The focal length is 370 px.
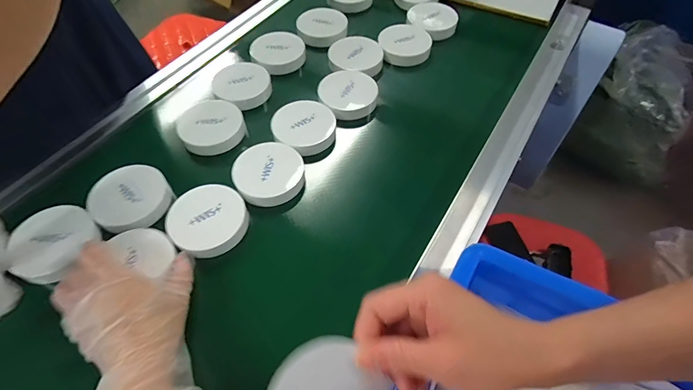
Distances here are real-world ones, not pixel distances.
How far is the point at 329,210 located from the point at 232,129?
6.28 inches

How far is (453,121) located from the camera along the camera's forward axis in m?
0.464

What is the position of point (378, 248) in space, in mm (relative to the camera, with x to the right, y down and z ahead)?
(36, 59, 412)

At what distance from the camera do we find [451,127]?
46.1 cm

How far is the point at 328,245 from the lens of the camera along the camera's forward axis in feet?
1.334

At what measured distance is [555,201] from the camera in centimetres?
140.8

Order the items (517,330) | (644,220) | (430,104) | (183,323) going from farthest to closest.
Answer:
1. (644,220)
2. (430,104)
3. (183,323)
4. (517,330)

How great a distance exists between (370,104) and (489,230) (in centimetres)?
60.5

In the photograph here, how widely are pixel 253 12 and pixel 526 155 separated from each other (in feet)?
1.844

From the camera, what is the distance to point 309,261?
0.399 metres

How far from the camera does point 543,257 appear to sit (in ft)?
2.980

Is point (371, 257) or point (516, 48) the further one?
point (516, 48)

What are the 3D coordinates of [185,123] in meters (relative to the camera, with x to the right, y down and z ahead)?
(-0.197, -0.087, 0.452)

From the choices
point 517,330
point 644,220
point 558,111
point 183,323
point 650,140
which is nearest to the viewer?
point 517,330

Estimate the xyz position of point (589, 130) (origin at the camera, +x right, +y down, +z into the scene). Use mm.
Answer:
(815, -215, 1244)

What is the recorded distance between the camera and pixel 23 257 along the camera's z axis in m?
0.352

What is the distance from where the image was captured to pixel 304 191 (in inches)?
16.30

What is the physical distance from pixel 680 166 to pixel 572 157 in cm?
32.4

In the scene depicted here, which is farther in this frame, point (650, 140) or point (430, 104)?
point (650, 140)

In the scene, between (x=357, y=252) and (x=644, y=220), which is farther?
(x=644, y=220)

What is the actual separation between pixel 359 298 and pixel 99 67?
42.3 cm

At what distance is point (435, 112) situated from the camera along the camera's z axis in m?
0.466

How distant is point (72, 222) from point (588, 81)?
0.728m
